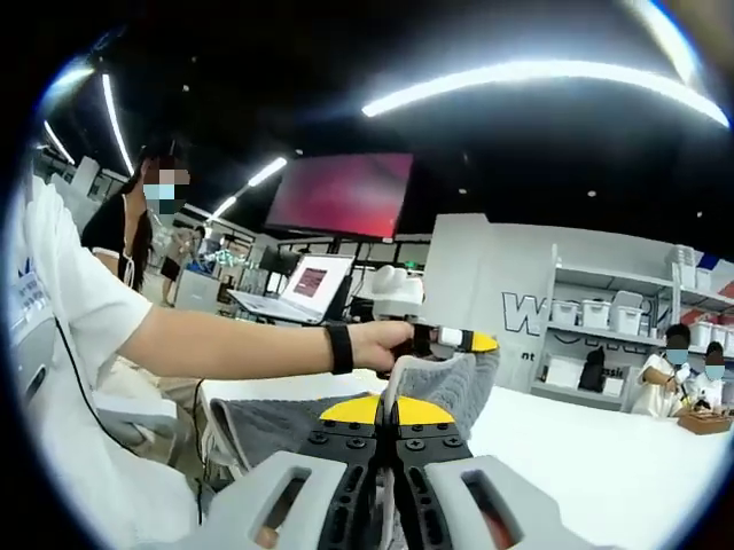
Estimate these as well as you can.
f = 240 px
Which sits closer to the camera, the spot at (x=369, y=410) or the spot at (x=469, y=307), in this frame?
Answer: the spot at (x=369, y=410)
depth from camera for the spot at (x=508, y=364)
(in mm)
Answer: ~1127 millimetres
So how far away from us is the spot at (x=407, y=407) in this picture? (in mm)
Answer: ~93 millimetres
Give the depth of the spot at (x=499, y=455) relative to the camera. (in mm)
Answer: ~296 millimetres
